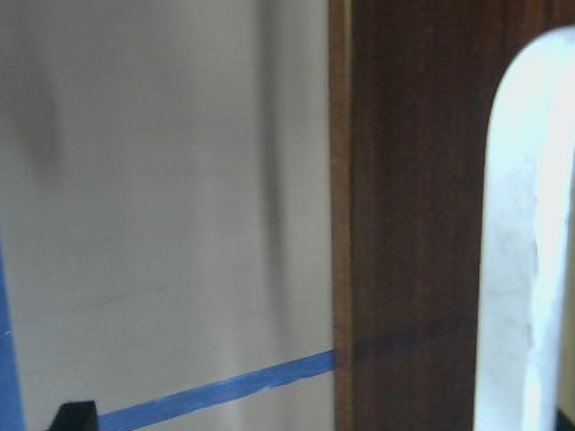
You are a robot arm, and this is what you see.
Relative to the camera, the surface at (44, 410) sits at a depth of 25.2 centimetres.
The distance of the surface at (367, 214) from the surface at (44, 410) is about 14.1 centimetres.
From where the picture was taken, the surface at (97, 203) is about 24.1 centimetres away.
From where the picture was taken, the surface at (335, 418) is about 31.5 centimetres away.
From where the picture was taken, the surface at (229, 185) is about 26.5 centimetres away.
